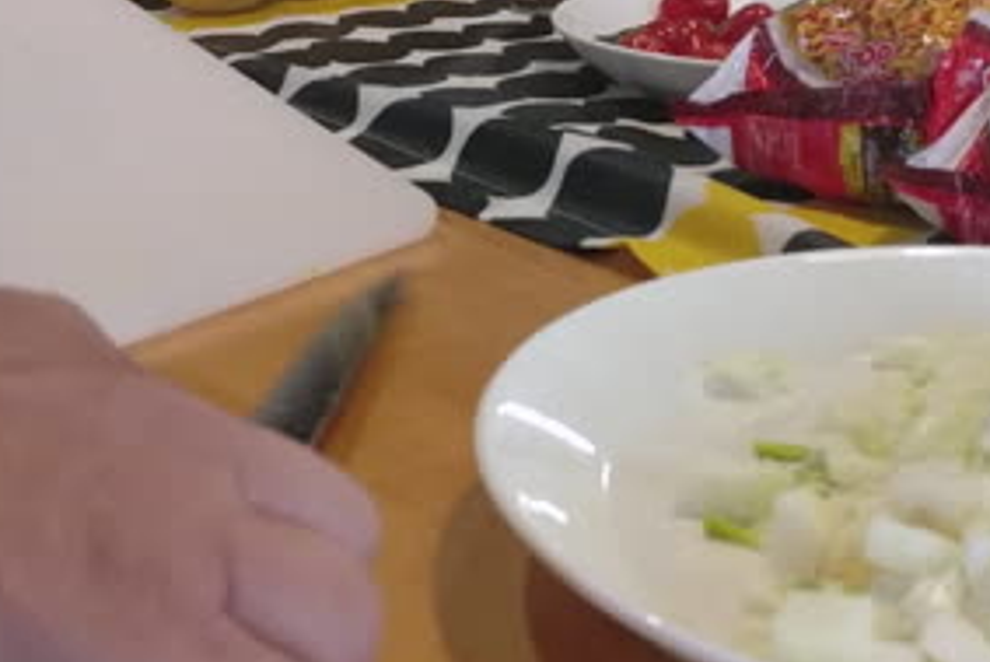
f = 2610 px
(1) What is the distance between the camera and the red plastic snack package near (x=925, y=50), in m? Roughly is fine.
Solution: 1.08 m
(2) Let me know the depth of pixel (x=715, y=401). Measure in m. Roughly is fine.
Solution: 0.90 m
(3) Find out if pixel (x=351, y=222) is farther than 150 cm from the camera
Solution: No
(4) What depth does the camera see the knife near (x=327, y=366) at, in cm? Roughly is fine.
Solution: 95 cm
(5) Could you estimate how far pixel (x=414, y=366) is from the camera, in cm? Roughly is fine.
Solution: 99 cm
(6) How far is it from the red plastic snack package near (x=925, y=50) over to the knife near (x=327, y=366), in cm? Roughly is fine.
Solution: 30 cm
